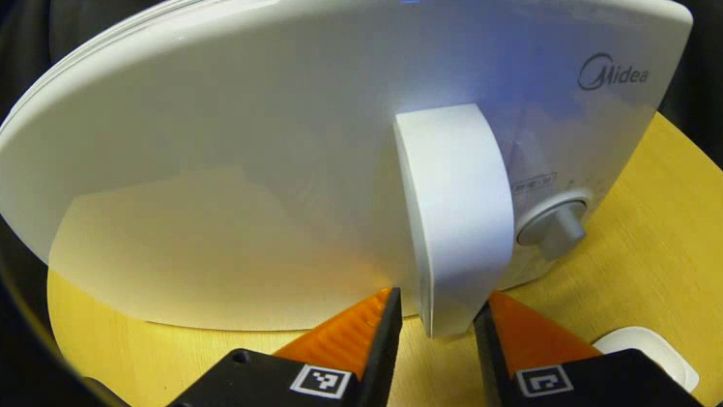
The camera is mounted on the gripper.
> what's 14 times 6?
it's 84
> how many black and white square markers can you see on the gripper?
there are two square markers, one on each side of the gripper.
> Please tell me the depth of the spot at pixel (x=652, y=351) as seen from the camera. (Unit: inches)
The camera is 5 inches from the spot at pixel (x=652, y=351).
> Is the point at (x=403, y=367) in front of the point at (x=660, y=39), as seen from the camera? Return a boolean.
false
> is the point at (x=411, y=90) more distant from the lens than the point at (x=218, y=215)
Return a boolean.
false
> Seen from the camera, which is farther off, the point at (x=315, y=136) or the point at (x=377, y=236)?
Farther: the point at (x=377, y=236)
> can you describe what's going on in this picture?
a gripper with orange fingers is reaching toward the handle of a white midea appliance with a grey knob. the appliance sits on a yellowish table, with a small white object lying near the right side and dark material behind.
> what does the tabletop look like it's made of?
it looks like wood, or something with a wood finish.
